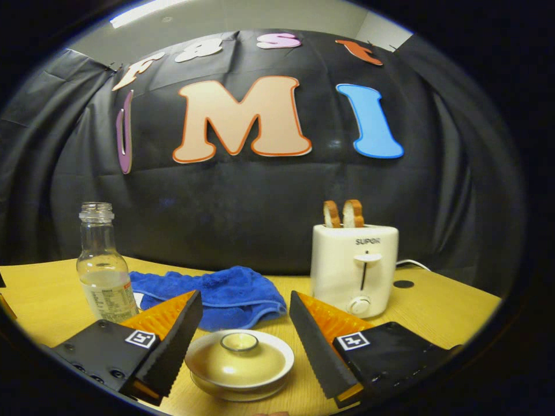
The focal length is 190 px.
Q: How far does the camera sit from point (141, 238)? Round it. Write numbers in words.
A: fifty centimetres
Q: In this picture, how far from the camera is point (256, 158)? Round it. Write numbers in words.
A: forty-six centimetres
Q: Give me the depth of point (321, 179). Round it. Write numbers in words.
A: forty-six centimetres
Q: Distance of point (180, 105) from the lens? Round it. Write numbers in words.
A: forty-five centimetres
